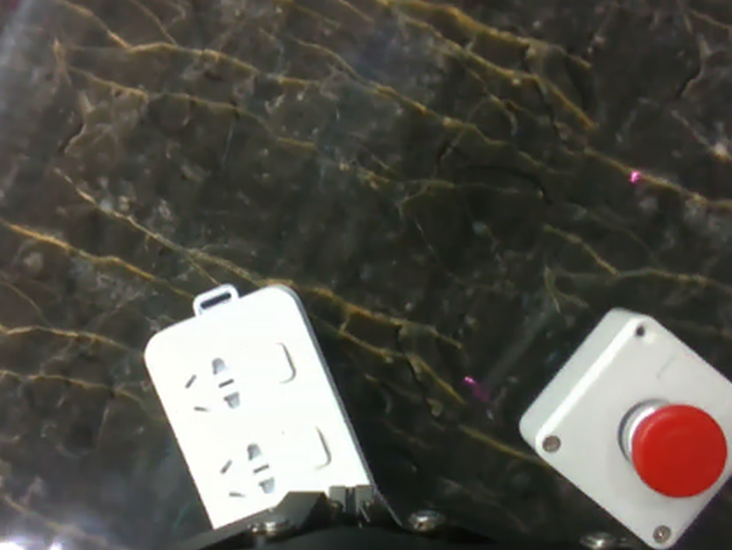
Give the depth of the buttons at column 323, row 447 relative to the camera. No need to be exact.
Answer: 36 centimetres
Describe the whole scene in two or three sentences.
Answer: A white power strip and a pale box with a round red push button sit on a dark, marble-patterned surface with golden veins. Part of a dark gripper with metal screws is visible at the bottom edge.
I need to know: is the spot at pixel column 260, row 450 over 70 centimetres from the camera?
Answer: no
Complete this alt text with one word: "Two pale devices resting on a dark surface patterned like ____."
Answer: Marble
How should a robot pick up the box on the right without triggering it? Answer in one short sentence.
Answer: Grip it by the sides of its housing and avoid pressing the red button.
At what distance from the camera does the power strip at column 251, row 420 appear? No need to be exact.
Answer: 36 centimetres
